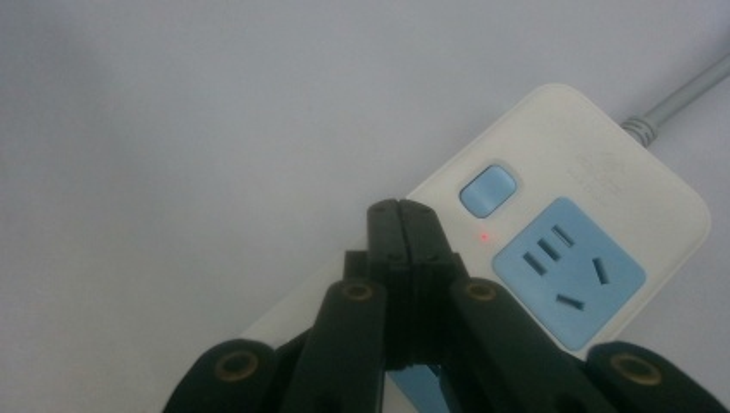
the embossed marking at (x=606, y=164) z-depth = 12 cm
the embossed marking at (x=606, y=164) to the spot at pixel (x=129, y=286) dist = 17 cm
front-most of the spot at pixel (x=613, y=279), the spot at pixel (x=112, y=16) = the spot at pixel (x=613, y=279)
